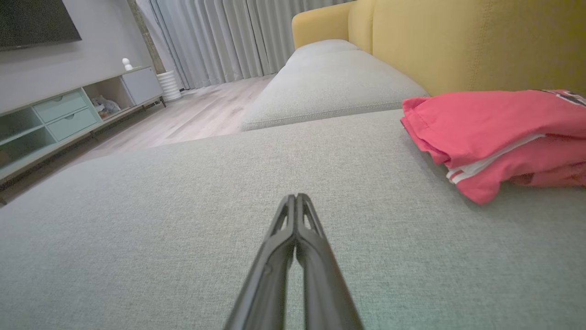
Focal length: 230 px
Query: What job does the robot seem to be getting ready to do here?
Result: Possibly picking up or folding clothing
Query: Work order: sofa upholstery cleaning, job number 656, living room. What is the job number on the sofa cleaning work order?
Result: Job number 656
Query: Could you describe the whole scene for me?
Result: This is a living room seen from low over a sofa with grey seat cushions and a yellow back, with a folded red cloth lying on the right. A dark gripper points forward in the foreground. In the background are a low cabinet, a wall-mounted screen, a wooden-looking floor and grey curtains.
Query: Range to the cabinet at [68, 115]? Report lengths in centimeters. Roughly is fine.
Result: 170 cm
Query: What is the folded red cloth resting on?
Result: The red cloth is resting on the grey seat of the sofa.
